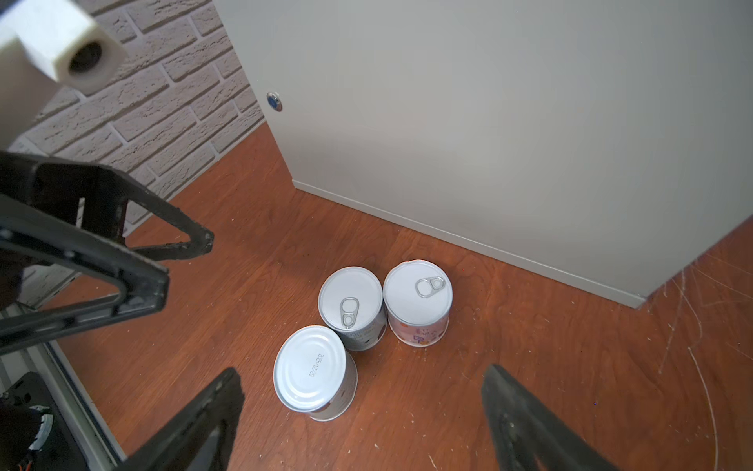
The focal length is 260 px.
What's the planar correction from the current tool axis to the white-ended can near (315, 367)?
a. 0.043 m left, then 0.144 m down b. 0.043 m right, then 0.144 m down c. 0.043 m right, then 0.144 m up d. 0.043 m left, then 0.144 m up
a.
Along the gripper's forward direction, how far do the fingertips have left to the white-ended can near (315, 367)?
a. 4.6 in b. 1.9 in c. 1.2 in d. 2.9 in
a.
